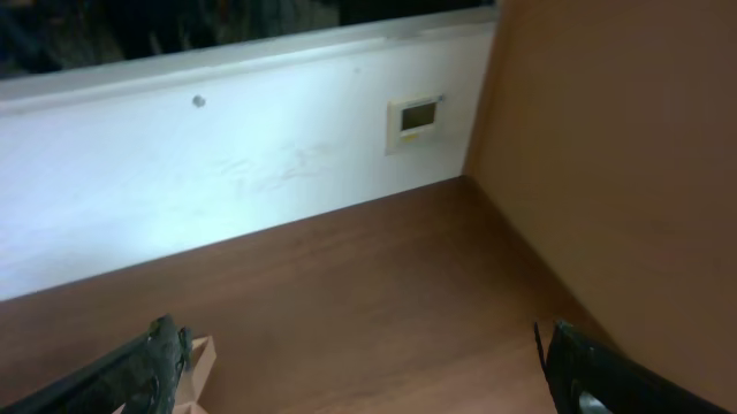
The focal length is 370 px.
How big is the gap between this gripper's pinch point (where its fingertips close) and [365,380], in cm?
57.9

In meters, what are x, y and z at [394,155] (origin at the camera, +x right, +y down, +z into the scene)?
(0.066, -0.114, 0.847)

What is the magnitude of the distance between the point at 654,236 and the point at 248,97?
0.67m

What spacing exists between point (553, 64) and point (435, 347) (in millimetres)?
531

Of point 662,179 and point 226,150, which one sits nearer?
point 662,179

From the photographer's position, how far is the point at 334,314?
2.297 ft

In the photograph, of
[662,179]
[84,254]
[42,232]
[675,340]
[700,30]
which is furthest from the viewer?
[84,254]

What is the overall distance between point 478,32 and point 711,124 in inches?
16.02

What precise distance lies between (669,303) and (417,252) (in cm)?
42.7

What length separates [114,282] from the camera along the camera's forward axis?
75.4 centimetres

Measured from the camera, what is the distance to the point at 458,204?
2.975 ft

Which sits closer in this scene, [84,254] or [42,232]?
[42,232]

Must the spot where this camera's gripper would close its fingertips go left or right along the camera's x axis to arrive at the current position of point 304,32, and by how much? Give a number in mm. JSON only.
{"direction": "left", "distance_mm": 102}

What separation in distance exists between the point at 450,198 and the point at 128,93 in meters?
0.69

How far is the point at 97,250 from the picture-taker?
72.7 centimetres

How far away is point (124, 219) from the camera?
2.309 ft

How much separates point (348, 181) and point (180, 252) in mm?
398

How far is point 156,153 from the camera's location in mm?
642

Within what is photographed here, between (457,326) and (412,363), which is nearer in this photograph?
(412,363)

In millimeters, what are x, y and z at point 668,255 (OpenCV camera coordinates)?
(437, 72, 533)

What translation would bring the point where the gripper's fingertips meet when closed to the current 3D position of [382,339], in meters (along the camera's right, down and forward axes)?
(0.032, 0.203, 0.570)

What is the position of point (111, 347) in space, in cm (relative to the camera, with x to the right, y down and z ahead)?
(-45.0, 25.2, 65.6)

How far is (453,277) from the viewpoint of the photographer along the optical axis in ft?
2.48

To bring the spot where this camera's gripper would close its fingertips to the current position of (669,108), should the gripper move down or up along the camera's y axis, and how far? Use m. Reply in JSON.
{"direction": "up", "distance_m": 0.162}

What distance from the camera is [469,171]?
0.97 meters

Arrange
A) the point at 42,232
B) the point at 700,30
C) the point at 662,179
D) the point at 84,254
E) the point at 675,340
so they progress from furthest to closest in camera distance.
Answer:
the point at 84,254, the point at 42,232, the point at 675,340, the point at 662,179, the point at 700,30

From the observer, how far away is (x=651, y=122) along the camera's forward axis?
1.670ft
